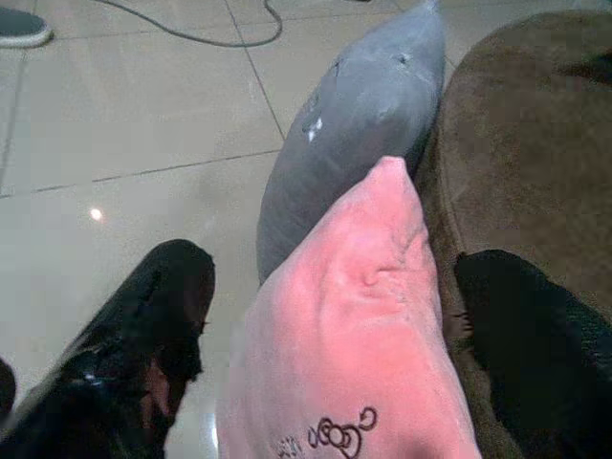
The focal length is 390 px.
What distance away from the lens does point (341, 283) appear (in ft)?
0.937

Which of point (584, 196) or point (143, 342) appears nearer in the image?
point (143, 342)

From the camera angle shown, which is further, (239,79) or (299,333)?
(239,79)

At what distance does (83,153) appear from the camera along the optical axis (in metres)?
0.832

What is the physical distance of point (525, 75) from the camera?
34.1 centimetres

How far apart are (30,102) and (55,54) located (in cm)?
20.1

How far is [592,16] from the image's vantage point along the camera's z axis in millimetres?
440

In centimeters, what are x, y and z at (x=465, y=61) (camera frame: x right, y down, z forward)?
(16.7, -17.6, 40.7)

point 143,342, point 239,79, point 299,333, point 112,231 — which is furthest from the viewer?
point 239,79

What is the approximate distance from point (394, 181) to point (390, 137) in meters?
0.042

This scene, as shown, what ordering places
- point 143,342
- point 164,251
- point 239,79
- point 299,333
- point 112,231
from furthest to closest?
1. point 239,79
2. point 112,231
3. point 299,333
4. point 164,251
5. point 143,342

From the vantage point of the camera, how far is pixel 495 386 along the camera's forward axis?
0.079 m

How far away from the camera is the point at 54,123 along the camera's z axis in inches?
34.39

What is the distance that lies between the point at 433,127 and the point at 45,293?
64.4 cm

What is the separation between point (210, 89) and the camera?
38.12 inches

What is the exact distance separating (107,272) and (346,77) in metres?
0.523

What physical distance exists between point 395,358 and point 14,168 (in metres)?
0.890

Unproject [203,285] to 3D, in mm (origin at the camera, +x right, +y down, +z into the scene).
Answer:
(-24, 13, 89)

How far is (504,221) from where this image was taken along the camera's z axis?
0.853ft

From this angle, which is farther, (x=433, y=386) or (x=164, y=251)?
(x=433, y=386)

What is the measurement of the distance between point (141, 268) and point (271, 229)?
44.9 centimetres

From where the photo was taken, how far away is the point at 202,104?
93.3 cm

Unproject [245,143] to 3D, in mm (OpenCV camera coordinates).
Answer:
(-139, -189, 867)
